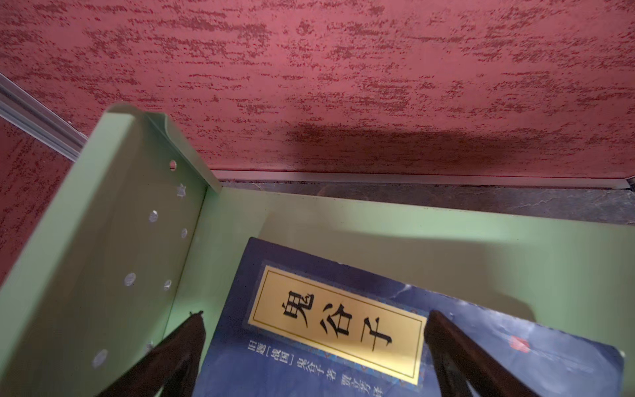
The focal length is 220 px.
Operator: Give the 3D distance separating pixel <120, 300> and pixel <109, 116>. In cm, please. Number only.
Robot: 7.6
Operator: What's the camera's distance to pixel <288, 319>? In cm, please. Number only.
Robot: 11.8
Operator: Depth of pixel <231, 92> from the viewer? In cm, please. Number only.
Robot: 32.3
Operator: Length of the straight line joining pixel <288, 319> and pixel <81, 363>? In cm, please. Number only.
Robot: 8.3
Operator: What distance separates pixel <109, 116> from the camera? In cm, please. Number only.
Robot: 8.8
Operator: What is the distance between the camera and pixel <81, 363>? In cm, please. Number only.
Robot: 8.7
Operator: Camera-to-pixel <522, 49> range? In cm, please. Number only.
Robot: 25.9
